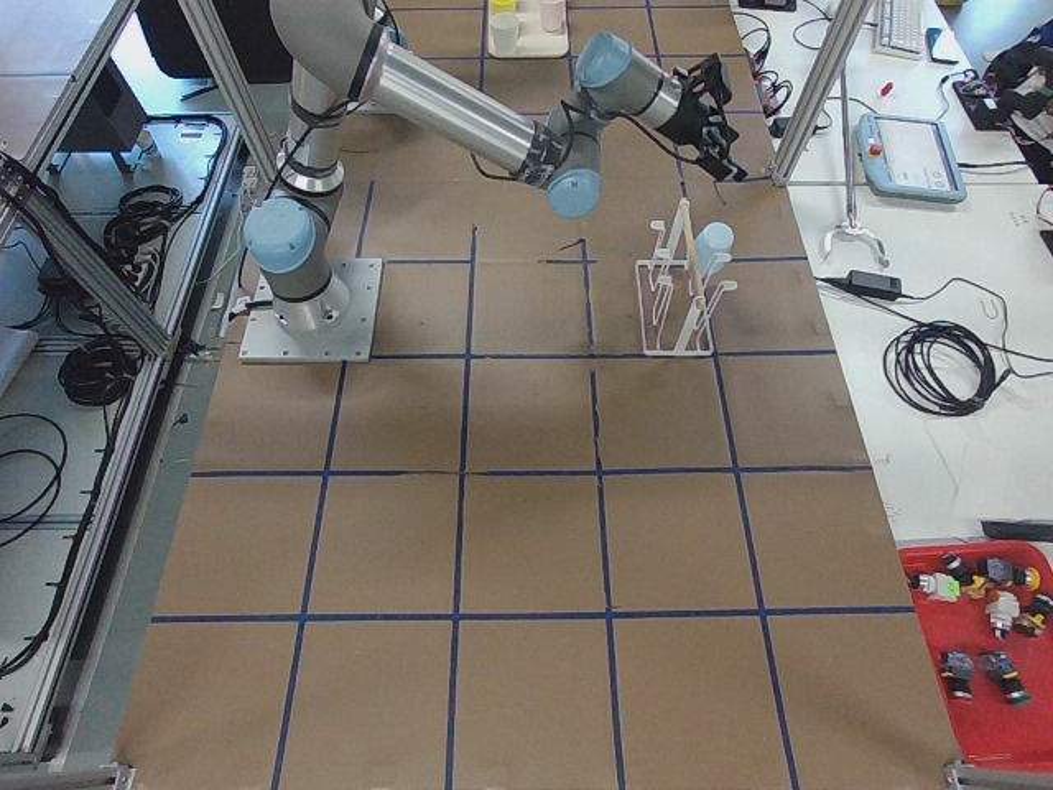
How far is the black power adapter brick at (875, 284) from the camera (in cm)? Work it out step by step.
Edge pixels: (848, 280), (902, 288)
Actual size ≈ 11.2 cm
Apparent size = √((902 − 848)² + (288 − 280)²) = 55 px
Focal length ≈ 610 px
Distance from the camera = focal length × actual size / apparent size = 610 × 11.2 / 55 = 124.2 cm
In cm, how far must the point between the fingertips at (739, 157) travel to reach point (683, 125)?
15.1
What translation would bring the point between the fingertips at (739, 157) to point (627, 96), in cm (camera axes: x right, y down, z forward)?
-21.0, -3.6, -13.8
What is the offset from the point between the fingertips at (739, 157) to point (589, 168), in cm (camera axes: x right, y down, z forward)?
-26.6, 7.5, -15.6
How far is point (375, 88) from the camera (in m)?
0.76
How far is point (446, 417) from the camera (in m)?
1.12
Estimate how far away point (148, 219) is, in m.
2.24
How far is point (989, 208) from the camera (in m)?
1.46
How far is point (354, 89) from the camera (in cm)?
75.4
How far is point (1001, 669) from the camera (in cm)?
93.3
